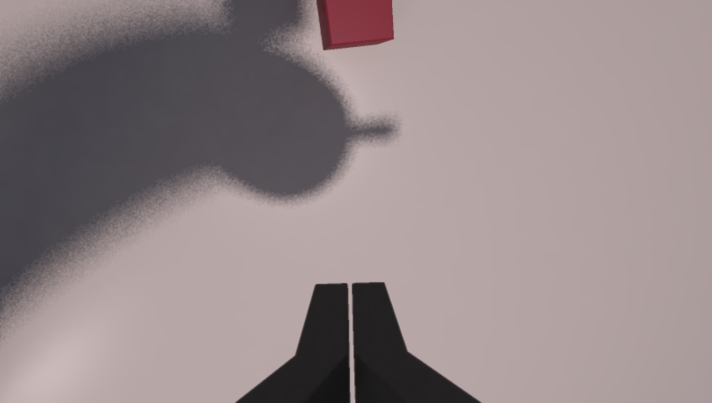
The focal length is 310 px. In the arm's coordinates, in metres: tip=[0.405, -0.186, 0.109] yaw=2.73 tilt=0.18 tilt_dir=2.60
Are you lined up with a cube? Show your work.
Cube: pixel (354, 23)
Spot straight below the gripper: (312, 173)
Offset right in the image ≈ 0.023 m
Offset up in the image ≈ 0.083 m
Image right, in the arm's axes = (cos(yaw), sin(yaw)) = (cos(2.73), sin(2.73)) = (-0.916, 0.400)
Image up, in the arm's axes = (-sin(yaw), cos(yaw)) = (-0.400, -0.916)
Move = offset right × image right + offset up × image up = 0.023 × (-0.916, 0.400) + 0.083 × (-0.400, -0.916) = (-0.054, -0.067) m
New position = tip + move = (0.405, -0.186) + (-0.054, -0.067) = (0.351, -0.253) m
Length of the move = √((-0.054)² + (-0.067)²) = 0.086 m
Lined up (within 0.02 m)? 0.086 ≥ 0.02, so no
